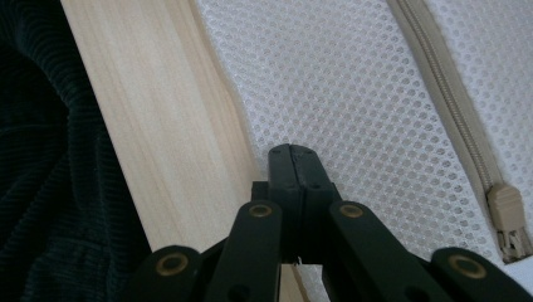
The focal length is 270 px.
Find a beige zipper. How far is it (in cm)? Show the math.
Location: (440, 88)
Opposite edges: (447, 133), (479, 119)
Size in pixels = √((479 − 447)² + (133 − 119)²) = 35 px
Real size ≈ 1.4 cm
Distance from the camera = focal length × real size / size in pixels = 270 × 1.4 / 35 = 10.8 cm
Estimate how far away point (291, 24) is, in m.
0.10
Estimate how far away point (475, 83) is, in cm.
10.9
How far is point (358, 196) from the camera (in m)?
0.10
